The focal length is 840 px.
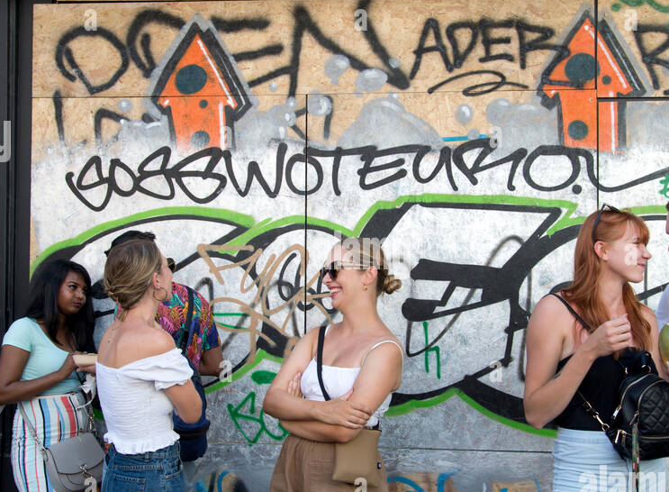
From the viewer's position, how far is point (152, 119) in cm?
496

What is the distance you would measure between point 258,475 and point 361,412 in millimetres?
1806

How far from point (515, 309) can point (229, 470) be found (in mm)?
1843

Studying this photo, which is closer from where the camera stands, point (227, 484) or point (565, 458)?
point (565, 458)

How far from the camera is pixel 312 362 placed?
3.30 meters

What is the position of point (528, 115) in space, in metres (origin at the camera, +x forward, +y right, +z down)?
(4.69, 1.08, -0.72)

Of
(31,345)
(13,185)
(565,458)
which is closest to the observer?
(565,458)

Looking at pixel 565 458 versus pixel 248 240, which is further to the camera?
pixel 248 240

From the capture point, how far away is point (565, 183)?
4.64 metres

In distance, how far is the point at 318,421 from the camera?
10.2ft

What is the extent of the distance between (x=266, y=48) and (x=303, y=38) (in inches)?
8.9

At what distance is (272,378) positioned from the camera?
4.77m

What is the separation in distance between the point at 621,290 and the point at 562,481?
0.76 m

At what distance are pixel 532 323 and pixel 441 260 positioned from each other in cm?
157

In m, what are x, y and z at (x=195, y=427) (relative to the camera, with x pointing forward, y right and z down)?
(4.02, -0.67, 0.87)

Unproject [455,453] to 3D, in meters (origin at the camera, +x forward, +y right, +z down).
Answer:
(4.54, 0.66, 1.14)

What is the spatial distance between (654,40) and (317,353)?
275cm

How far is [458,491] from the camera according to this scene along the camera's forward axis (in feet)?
14.8

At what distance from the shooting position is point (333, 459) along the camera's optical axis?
3128mm

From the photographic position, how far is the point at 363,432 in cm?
315

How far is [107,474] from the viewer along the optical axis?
326 centimetres

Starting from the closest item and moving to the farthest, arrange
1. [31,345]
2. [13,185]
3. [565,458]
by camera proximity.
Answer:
[565,458]
[31,345]
[13,185]

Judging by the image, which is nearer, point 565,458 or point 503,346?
point 565,458
